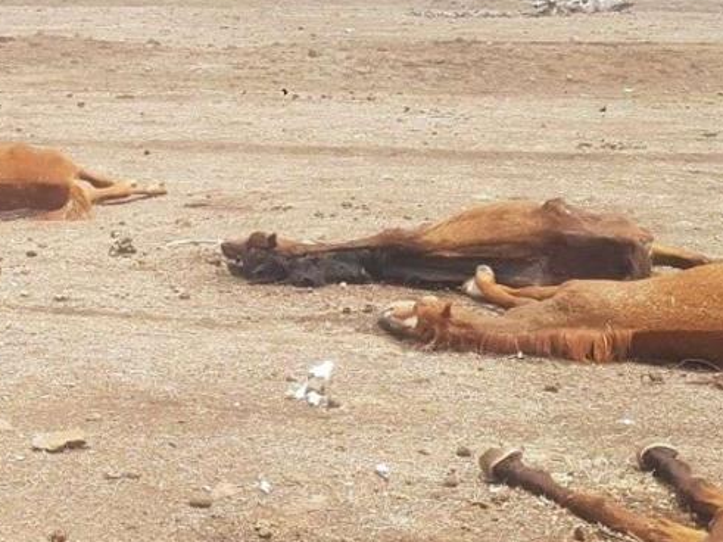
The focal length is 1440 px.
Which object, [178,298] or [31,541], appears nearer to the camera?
[31,541]

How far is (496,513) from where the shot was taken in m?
6.03

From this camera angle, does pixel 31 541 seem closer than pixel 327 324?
Yes

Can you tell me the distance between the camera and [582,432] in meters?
7.05

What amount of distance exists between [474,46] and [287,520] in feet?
56.7

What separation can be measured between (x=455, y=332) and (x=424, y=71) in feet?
41.4

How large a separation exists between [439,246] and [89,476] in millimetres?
3879

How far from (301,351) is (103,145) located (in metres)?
7.04

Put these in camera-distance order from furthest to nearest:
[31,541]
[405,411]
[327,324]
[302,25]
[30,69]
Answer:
[302,25] > [30,69] > [327,324] > [405,411] > [31,541]

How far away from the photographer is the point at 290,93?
18.7 meters

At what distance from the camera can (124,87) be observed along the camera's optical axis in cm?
1870

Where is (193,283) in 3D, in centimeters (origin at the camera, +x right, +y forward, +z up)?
(-111, 944, -8)

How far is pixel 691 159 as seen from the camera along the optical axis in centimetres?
1466

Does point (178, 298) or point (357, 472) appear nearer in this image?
point (357, 472)

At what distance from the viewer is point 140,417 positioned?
6.85 m

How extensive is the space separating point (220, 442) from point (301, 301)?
2.64 meters

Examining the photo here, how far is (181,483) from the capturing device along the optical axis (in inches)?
241

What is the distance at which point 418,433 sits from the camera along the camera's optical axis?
22.7ft

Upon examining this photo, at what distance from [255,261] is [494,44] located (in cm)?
1389

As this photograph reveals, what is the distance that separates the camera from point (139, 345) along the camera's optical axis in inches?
314

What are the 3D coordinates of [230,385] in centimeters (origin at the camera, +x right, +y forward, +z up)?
(-68, 740, -59)

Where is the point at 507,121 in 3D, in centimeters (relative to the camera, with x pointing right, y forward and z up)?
(164, 1687, 169)

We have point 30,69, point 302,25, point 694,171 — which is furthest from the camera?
point 302,25
